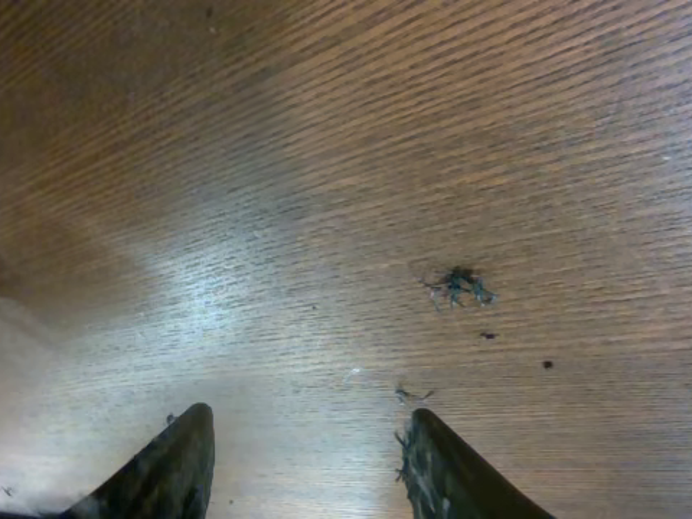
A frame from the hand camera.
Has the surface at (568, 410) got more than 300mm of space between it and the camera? no
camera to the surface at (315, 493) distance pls 238mm
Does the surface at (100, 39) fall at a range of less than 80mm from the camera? no
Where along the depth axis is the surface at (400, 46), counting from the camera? 111mm
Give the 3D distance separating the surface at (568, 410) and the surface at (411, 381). 51mm
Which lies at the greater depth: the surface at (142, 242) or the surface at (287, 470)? the surface at (287, 470)
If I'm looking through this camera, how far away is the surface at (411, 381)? 172mm
